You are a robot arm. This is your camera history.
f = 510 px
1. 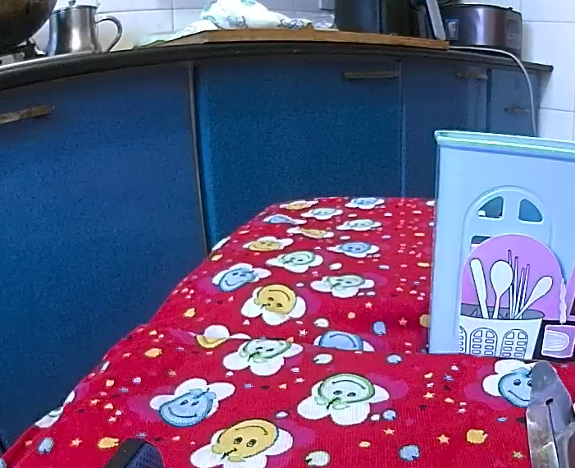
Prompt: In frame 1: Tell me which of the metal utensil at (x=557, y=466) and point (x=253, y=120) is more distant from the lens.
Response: point (x=253, y=120)

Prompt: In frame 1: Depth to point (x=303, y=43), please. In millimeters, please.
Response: about 750 millimeters

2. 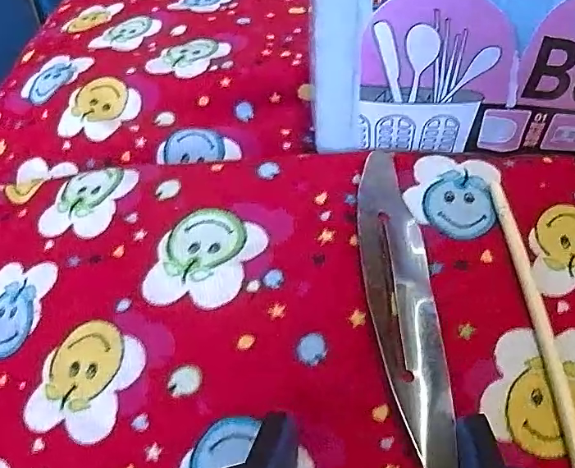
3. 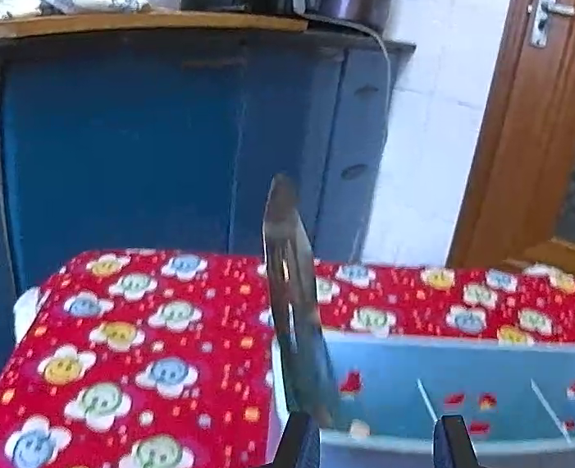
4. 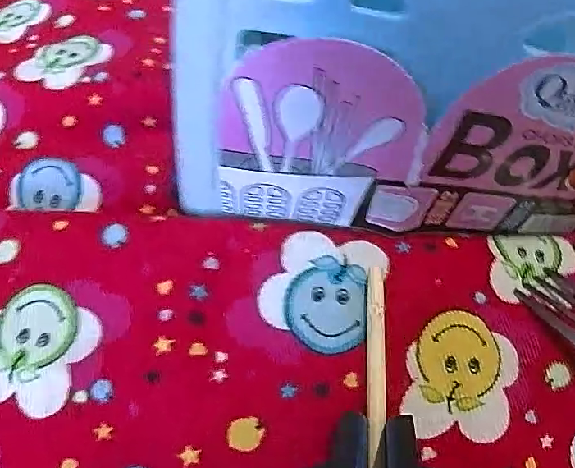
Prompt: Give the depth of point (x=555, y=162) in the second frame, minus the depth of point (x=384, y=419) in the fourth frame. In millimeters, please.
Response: 55 millimeters

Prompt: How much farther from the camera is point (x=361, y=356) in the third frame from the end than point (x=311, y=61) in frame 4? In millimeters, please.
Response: 23 millimeters

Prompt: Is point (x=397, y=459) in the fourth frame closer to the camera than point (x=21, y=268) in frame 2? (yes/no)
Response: yes

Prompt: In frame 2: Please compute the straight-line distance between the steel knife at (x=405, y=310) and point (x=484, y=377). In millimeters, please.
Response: about 28 millimeters

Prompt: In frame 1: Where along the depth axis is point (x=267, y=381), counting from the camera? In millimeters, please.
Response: about 243 millimeters

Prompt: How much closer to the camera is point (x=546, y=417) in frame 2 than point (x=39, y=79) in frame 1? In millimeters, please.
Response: 408 millimeters

